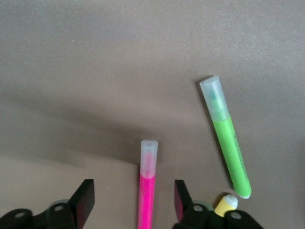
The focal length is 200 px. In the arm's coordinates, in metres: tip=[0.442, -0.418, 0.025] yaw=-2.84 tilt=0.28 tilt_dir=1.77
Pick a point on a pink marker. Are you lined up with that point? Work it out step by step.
Pink marker: pixel (145, 201)
Going straight down, the gripper lands at: (137, 169)
Gap right in the image ~ 0.008 m
Gap up in the image ~ -0.034 m
Image right, in the arm's axes = (cos(yaw), sin(yaw)) = (cos(-2.84), sin(-2.84)) = (-0.955, -0.297)
Image up, in the arm's axes = (-sin(yaw), cos(yaw)) = (0.297, -0.955)
Move = gap right * image right + gap up * image up = 0.008 * (-0.955, -0.297) + (-0.034) * (0.297, -0.955) = (-0.018, 0.030) m
Target = tip + move = (0.442, -0.418) + (-0.018, 0.030) = (0.424, -0.388) m
Length of the move = sqrt((-0.018)**2 + 0.030**2) = 0.035 m
Lined up (within 0.02 m)? 0.035 >= 0.02, so no
